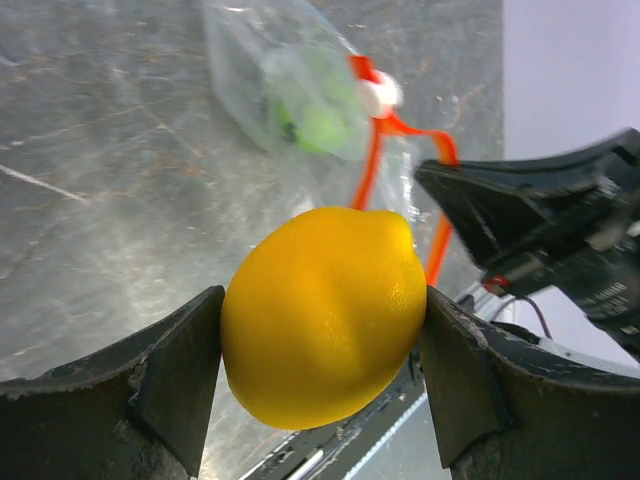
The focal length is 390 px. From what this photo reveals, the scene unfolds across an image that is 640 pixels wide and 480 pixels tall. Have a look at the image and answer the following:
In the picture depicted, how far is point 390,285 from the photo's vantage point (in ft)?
0.38

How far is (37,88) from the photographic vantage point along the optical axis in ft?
0.76

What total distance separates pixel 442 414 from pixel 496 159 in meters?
0.69

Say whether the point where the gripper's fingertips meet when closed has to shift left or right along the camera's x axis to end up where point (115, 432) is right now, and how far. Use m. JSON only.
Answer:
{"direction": "left", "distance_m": 0.035}

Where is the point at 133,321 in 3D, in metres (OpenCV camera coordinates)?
(-0.143, 0.061, 0.287)

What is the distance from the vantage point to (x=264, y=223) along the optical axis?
36.1 cm

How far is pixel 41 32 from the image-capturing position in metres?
0.23

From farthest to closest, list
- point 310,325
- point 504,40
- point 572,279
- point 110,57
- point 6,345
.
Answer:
1. point 504,40
2. point 110,57
3. point 6,345
4. point 572,279
5. point 310,325

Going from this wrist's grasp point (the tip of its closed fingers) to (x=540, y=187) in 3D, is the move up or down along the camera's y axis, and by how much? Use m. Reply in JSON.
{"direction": "up", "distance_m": 0.046}

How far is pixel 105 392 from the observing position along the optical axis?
6.5cm

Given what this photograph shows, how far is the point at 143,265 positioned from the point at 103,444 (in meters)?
0.24

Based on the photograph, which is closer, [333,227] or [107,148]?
[333,227]

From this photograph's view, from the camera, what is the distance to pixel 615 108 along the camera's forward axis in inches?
24.66

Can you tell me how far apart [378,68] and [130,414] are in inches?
17.74

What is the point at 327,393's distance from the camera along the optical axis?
0.366ft

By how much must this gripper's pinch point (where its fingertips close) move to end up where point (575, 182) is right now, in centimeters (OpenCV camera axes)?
(12.0, -4.6, 3.3)

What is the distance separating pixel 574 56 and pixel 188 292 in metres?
0.70

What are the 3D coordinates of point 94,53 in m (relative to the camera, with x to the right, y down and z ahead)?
(-0.149, -0.120, 0.248)

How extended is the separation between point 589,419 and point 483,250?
204 mm

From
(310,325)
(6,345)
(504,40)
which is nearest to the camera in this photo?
(310,325)

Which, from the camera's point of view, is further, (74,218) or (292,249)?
(74,218)

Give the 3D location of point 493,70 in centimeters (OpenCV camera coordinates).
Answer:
(28.6, -28.9, 66.2)

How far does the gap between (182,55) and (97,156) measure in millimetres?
98

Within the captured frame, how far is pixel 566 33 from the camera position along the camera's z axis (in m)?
0.64

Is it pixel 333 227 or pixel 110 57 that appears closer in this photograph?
pixel 333 227

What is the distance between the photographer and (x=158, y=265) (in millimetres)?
296

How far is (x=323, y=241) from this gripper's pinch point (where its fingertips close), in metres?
0.04
